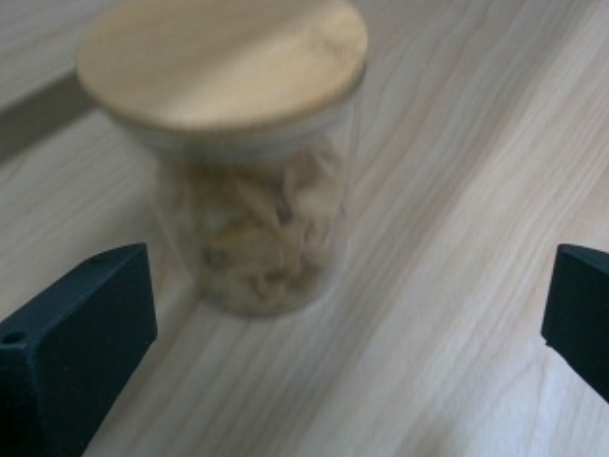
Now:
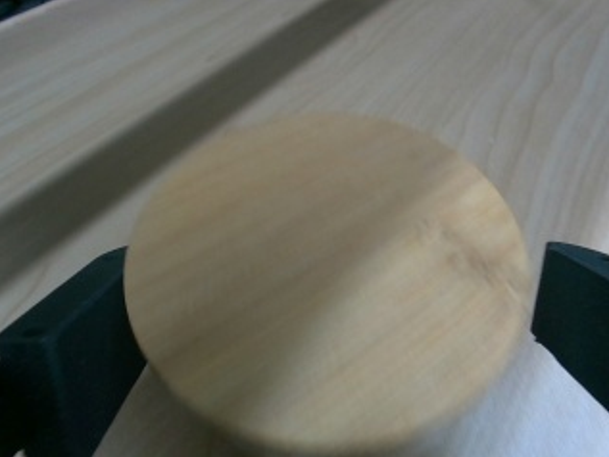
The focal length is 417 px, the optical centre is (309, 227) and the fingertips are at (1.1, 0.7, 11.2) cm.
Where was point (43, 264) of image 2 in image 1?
[20, 158]
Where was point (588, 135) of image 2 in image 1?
[509, 64]
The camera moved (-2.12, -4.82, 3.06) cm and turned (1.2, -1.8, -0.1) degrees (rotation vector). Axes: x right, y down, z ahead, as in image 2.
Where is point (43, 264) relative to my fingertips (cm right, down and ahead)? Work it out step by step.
Match in image 1: (20, 158)
Lens distortion: small
Without the rotation = (20, 158) rotated by (-1.2, 1.8, 0.1) degrees = (40, 168)
Disparity in y = 168 − 264 = -96 px
Pixels from centre = 168 − 227 = -59 px
Depth = (focal length × move down − pixels from centre × move ahead) / disparity = (417 × (-4.82) − (-59) × 3.06) / (-96) = (-2009.94 − (-180.54)) / (-96) = -1829.4 / (-96) = 19.1 cm
Right of the camera = (x − centre x) × depth / focal length = (43 − 309) × 19.1 / 417 = -12.2 cm
Down from the camera = (y − centre y) × depth / focal length = (264 − 227) × 19.1 / 417 = 1.7 cm
Offset = (right, down, depth) − fingertips = (-12.2, 1.7, 19.1) − (1.1, 0.7, 11.2) = (-13.3, 1.0, 7.9) cm
Between the fingers? no
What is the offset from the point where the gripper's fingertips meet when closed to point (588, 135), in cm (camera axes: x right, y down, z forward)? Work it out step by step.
Match in image 1: (509, 64)
Lens distortion: small
Without the rotation = (509, 64) rotated by (-1.2, 1.8, 0.1) degrees = (524, 72)
Disparity in x = 524 − 588 = -64 px
Pixels from centre = 524 − 309 = 215 px
Depth = (focal length × move right − pixels from centre × move ahead) / disparity = (417 × (-2.12) − 215 × 3.06) / (-64) = (-884.04 − 657.9) / (-64) = -1541.94 / (-64) = 24.1 cm
Right of the camera ≈ 16.3 cm
Down from the camera ≈ -5.4 cm
Offset = (right, down, depth) − fingertips = (16.3, -5.4, 24.1) − (1.1, 0.7, 11.2) = (15.2, -6.1, 12.9) cm
Between the fingers? no
